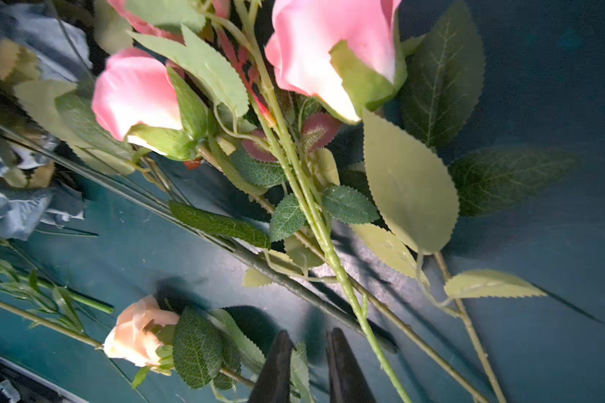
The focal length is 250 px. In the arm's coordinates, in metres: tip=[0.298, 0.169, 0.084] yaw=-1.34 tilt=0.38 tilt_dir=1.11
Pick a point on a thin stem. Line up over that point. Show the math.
Thin stem: pixel (227, 372)
Where the gripper would land: (338, 286)
Error right in the picture ~ -0.086 m
Error up in the picture ~ -0.089 m
Picture right, in the arm's axes = (cos(yaw), sin(yaw)) = (cos(-1.34), sin(-1.34)) = (0.229, -0.973)
Picture up, in the arm's axes = (-sin(yaw), cos(yaw)) = (0.973, 0.229)
Move = error right * picture right + error up * picture up = -0.086 * (0.229, -0.973) + (-0.089) * (0.973, 0.229) = (-0.106, 0.063) m
Target = tip + move = (0.298, 0.169) + (-0.106, 0.063) = (0.192, 0.232) m
Distance to move = sqrt((-0.106)**2 + 0.063**2) = 0.123 m
Already lined up (within 0.02 m)? 0.123 >= 0.02, so no
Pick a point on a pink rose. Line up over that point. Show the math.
Pink rose: pixel (129, 343)
Where the gripper would land: (338, 286)
Error right in the picture ~ -0.152 m
Error up in the picture ~ -0.061 m
Picture right, in the arm's axes = (cos(yaw), sin(yaw)) = (cos(-1.34), sin(-1.34)) = (0.229, -0.973)
Picture up, in the arm's axes = (-sin(yaw), cos(yaw)) = (0.973, 0.229)
Move = error right * picture right + error up * picture up = -0.152 * (0.229, -0.973) + (-0.061) * (0.973, 0.229) = (-0.094, 0.134) m
Target = tip + move = (0.298, 0.169) + (-0.094, 0.134) = (0.204, 0.303) m
Distance to move = sqrt((-0.094)**2 + 0.134**2) = 0.164 m
Already lined up (within 0.02 m)? 0.164 >= 0.02, so no
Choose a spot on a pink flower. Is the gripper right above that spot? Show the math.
Pink flower: pixel (134, 98)
Where the gripper would land: (338, 286)
Error right in the picture ~ -0.107 m
Error up in the picture ~ 0.095 m
Picture right, in the arm's axes = (cos(yaw), sin(yaw)) = (cos(-1.34), sin(-1.34)) = (0.229, -0.973)
Picture up, in the arm's axes = (-sin(yaw), cos(yaw)) = (0.973, 0.229)
Move = error right * picture right + error up * picture up = -0.107 * (0.229, -0.973) + 0.095 * (0.973, 0.229) = (0.068, 0.126) m
Target = tip + move = (0.298, 0.169) + (0.068, 0.126) = (0.366, 0.295) m
Distance to move = sqrt(0.068**2 + 0.126**2) = 0.143 m
Lined up (within 0.02 m)? 0.143 >= 0.02, so no
